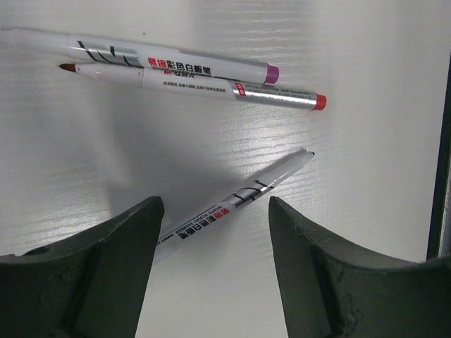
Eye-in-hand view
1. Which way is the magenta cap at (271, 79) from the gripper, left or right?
Right!
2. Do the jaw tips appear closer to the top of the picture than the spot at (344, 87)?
Nope.
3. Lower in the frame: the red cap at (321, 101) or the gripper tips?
The gripper tips.
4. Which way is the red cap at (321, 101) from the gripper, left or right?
Right!
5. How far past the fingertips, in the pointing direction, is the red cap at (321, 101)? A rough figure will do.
Approximately 0.05 m.
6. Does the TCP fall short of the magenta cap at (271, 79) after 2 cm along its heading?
yep
